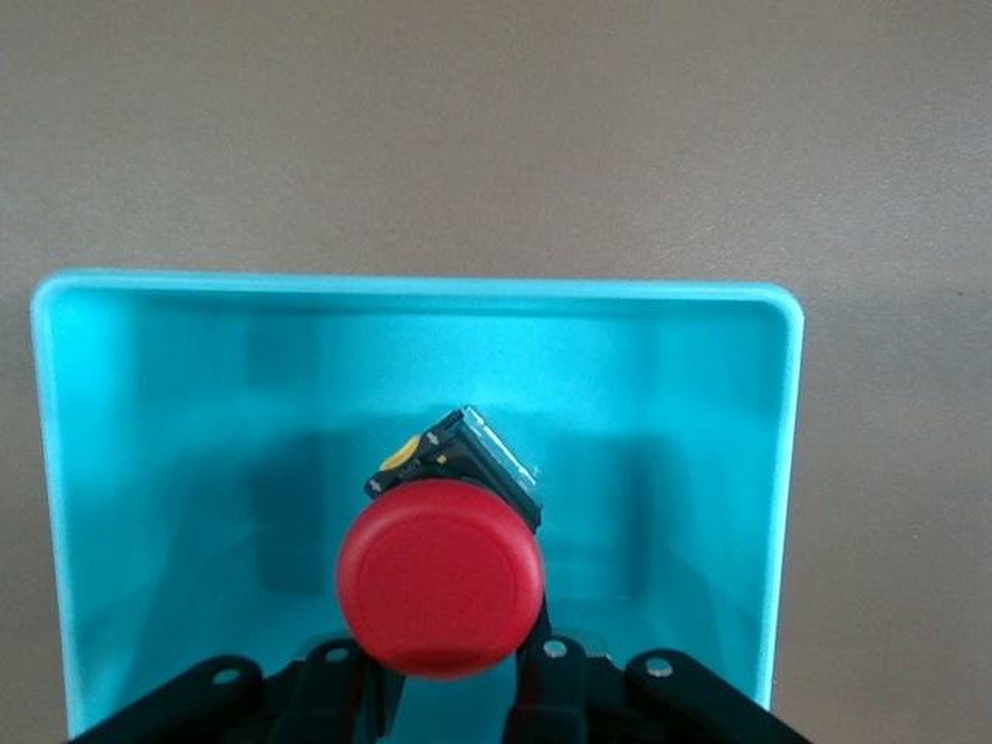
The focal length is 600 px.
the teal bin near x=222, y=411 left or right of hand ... left
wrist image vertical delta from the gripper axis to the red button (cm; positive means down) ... -3.3
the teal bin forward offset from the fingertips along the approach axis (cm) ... 1.2
